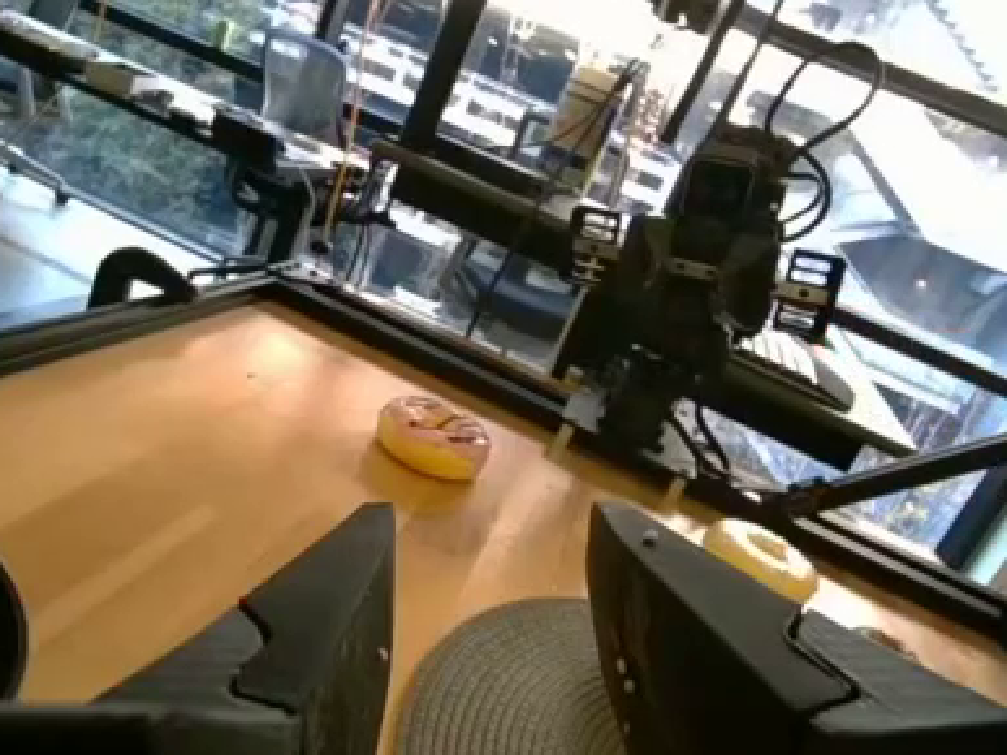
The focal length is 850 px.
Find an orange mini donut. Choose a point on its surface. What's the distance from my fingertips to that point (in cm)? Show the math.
Where the fingertips would meet: pixel (499, 541), depth ≈ 11.0 cm
Orange mini donut: pixel (433, 438), depth ≈ 59.0 cm
Forward = object depth - fingertip depth = 59.0 - 11.0 = 48.0 cm
Right of the fingertips ≈ -0.2 cm
Down from the fingertips ≈ 1.2 cm
Distance = √(forward² + right² + down²) = √(48.0² + (-0.2)² + 1.2²) = 48.0 cm
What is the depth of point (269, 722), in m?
0.054
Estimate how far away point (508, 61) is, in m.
2.501
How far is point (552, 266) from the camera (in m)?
1.210
